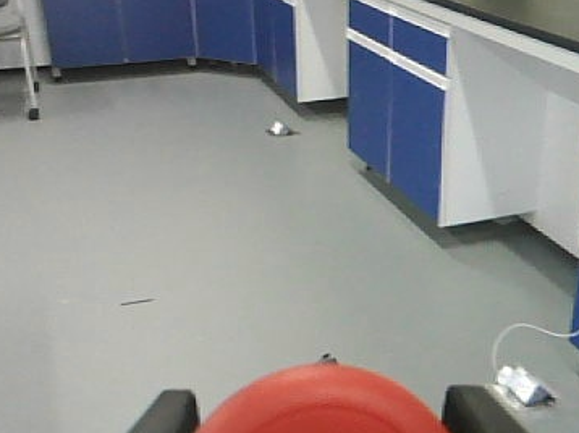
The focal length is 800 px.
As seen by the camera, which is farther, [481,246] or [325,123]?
[325,123]

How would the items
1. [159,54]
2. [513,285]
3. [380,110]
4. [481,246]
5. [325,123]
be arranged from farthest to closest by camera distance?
[159,54] → [325,123] → [380,110] → [481,246] → [513,285]

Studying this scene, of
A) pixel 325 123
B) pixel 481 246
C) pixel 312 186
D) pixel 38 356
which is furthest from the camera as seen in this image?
pixel 325 123

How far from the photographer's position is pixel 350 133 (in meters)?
3.028

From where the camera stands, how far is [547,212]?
2449 mm

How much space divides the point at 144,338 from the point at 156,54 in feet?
9.036

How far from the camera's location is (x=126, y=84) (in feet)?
14.188

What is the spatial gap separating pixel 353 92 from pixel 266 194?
499mm

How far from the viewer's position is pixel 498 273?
226.9cm

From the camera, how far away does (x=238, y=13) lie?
14.087 ft

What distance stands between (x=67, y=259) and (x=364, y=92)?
1159mm

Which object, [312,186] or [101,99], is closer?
[312,186]

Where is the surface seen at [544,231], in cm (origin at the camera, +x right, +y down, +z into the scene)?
(79.7, 4.8, 247.0)

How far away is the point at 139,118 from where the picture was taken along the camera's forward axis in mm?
3739

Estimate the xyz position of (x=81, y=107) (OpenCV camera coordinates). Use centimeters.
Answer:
(-100.1, -52.7, 394.7)

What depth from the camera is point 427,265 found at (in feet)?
7.612

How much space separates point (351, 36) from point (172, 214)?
889 millimetres

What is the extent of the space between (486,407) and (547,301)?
7.017 ft

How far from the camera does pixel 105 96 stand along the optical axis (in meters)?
4.127

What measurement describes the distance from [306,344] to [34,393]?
0.637 m

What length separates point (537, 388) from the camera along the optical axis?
1740 mm

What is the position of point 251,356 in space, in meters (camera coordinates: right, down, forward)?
(-0.091, 0.339, 1.929)

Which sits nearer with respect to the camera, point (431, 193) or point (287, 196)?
point (431, 193)
